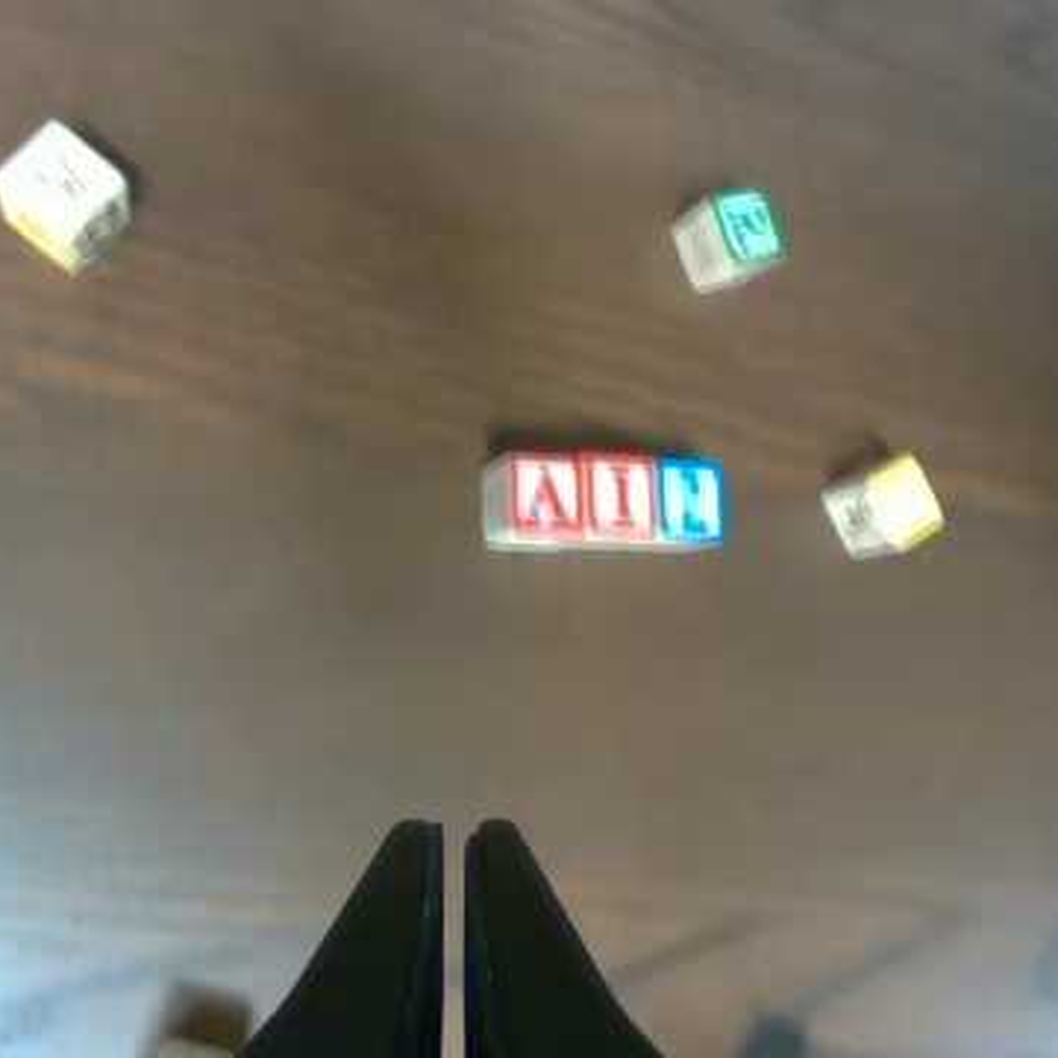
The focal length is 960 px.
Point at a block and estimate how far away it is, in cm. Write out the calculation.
Position in the image: (60, 186)
Edges: (24, 235), (101, 158)
Size in pixels = √((101 − 24)² + (235 − 158)²) = 109 px
Actual size ≈ 3.7 cm
Distance = focal length × actual size ÷ size in pixels = 960 × 3.7 ÷ 109 = 32.6 cm
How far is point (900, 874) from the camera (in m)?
0.414
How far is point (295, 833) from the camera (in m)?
0.337
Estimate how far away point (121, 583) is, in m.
0.330
